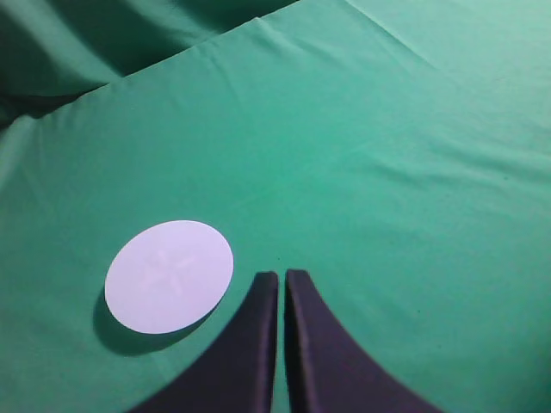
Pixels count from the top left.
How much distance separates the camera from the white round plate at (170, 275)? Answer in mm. ~391 millimetres
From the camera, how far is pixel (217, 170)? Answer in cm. ~47.9 centimetres
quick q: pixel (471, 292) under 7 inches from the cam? no
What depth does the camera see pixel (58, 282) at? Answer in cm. ~43.0 centimetres
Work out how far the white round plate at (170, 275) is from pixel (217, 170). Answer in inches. ~5.4 inches
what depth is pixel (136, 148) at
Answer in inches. ~21.5 inches
